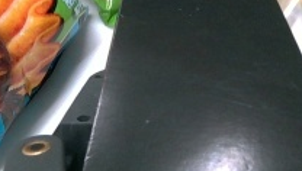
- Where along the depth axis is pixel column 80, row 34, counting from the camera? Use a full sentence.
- The picture puts pixel column 80, row 34 at a depth of 27.3 cm.
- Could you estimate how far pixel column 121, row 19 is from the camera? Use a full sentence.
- In camera coordinates, pixel column 121, row 19 has a depth of 9.5 cm.
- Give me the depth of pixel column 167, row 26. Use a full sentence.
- The range from the camera to pixel column 167, row 26 is 9.3 cm.
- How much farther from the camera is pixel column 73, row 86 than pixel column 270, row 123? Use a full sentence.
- Depth-wise, pixel column 73, row 86 exceeds pixel column 270, row 123 by 17.0 cm.
